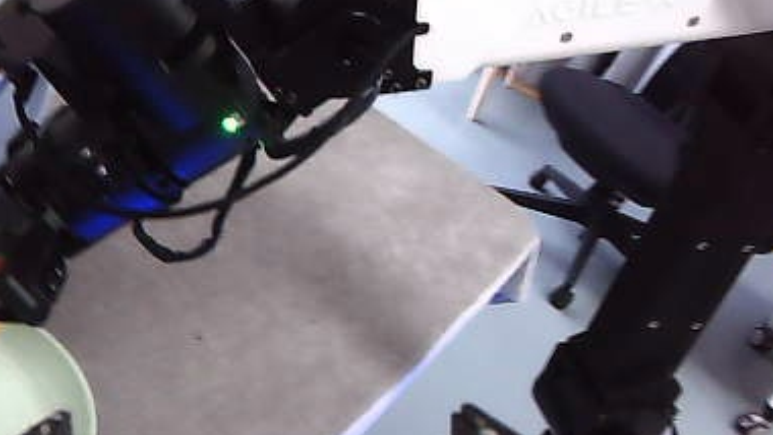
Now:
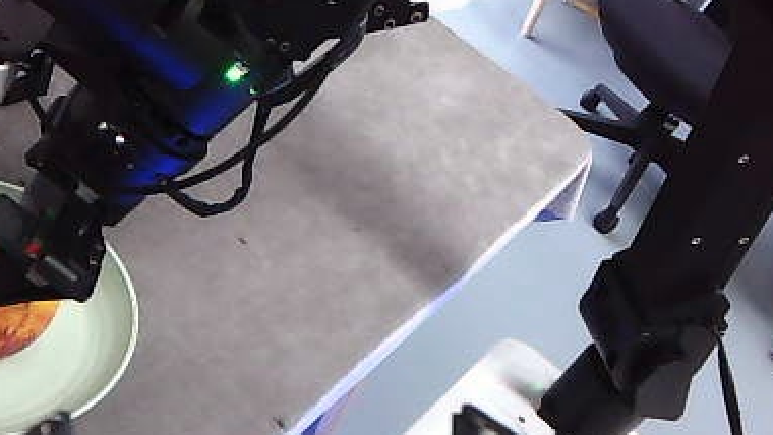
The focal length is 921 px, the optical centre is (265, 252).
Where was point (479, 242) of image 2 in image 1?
[433, 329]
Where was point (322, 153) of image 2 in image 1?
[275, 247]
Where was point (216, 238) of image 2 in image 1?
[173, 336]
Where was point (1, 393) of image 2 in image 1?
out of view
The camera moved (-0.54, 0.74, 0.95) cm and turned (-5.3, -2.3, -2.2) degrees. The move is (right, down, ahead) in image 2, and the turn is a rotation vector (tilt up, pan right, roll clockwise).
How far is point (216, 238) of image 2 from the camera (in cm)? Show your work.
Same point in image 1: (173, 336)
Lens distortion: small
Corrected for the turn = (173, 336) rotated by (5.3, 2.3, 2.2) degrees = (209, 248)
Parallax in y = 248 - 238 = 10 px
Pixels from centre = 248 - 252 = -4 px
Depth = (focal length · move down - pixels from centre · move ahead) / parallax = (921 · 0.74 - (-4) · 0.95) / 10 = (681.54 - (-3.8)) / 10 = 685.34 / 10 = 68.5 cm
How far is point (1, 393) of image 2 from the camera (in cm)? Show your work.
Same point in image 1: out of view, so can't triangulate
Estimated depth ≈ 52.8 cm
